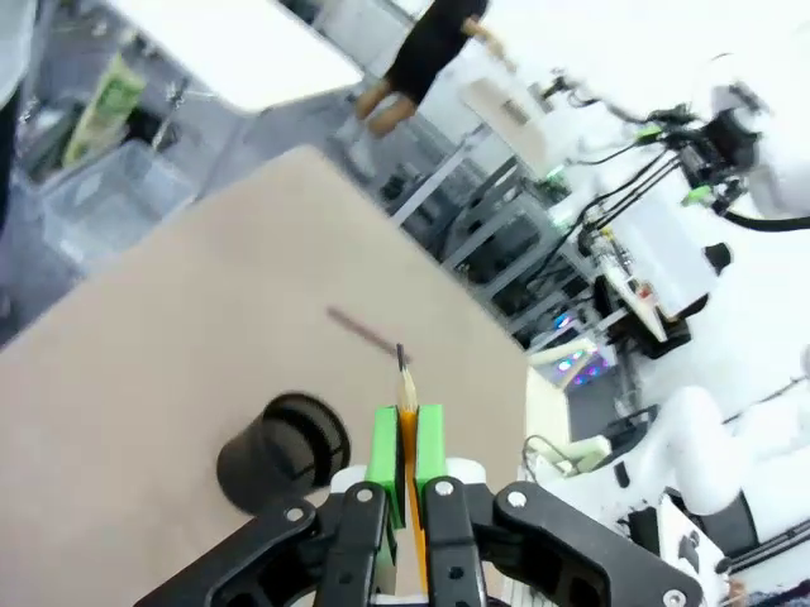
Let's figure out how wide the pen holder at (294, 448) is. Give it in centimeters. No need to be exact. I'd estimate 7 centimeters.
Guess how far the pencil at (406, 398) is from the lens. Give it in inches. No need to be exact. It's 6 inches away.
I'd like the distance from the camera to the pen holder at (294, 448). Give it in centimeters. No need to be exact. Somewhere near 37 centimeters.
